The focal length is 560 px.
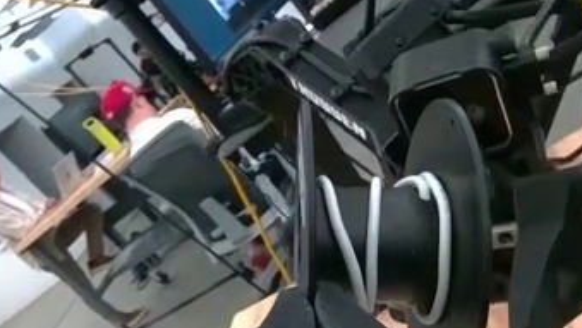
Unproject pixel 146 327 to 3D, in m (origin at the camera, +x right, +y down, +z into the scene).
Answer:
(-0.975, 1.099, 3.624)

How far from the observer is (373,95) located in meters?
0.46

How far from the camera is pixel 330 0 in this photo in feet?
4.40

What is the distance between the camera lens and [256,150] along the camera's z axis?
1.17 meters

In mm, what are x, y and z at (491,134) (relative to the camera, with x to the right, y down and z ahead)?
(99, -14, 281)

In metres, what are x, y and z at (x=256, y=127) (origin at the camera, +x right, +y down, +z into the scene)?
(-0.071, -0.071, 1.130)

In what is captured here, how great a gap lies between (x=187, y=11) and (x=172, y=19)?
0.04 metres

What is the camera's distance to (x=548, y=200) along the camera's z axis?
25.0 centimetres

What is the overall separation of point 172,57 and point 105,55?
4255 millimetres

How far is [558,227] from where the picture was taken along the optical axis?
0.23 metres

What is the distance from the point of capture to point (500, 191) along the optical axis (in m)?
0.27

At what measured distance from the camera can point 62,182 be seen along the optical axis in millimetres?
3457

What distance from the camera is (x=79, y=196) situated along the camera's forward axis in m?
3.10

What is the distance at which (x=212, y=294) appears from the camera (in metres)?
3.34
